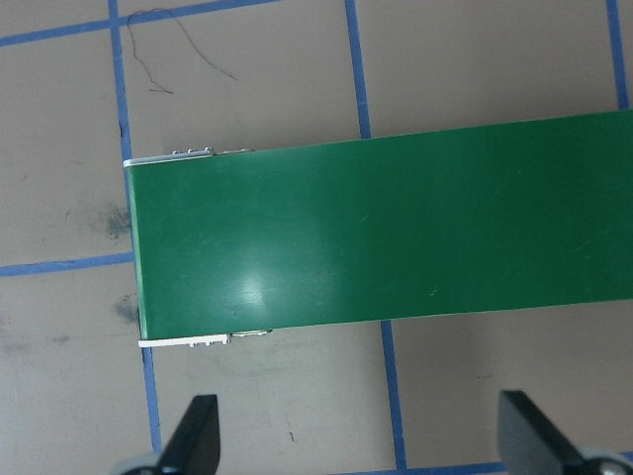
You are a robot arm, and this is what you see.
**Question:** Is the surface at (421, 240) more than 30 inches from where the picture was taken? (yes/no)
**Answer:** no

**Question:** Estimate the true distance between the surface at (556, 15) and the surface at (132, 134). In inches, please.
**Answer:** ~17.0 inches

**Question:** Quick sanity check: the surface at (240, 349) more than 37 inches out from the camera? (yes/no)
**Answer:** no

**Question:** I want to know how far the surface at (556, 15) is from the camera. In inches, please.
**Answer:** It's roughly 17.0 inches from the lens.

**Question:** Guess how far the surface at (360, 353) is from the lens. In inches, please.
**Answer:** 17.5 inches or so.

**Question:** Let me know the depth of the surface at (123, 29). In inches, please.
**Answer:** It's about 18.4 inches away.

**Question:** Tell me the distance between the camera and the surface at (111, 160). In inches, please.
**Answer:** It's about 18.4 inches away.

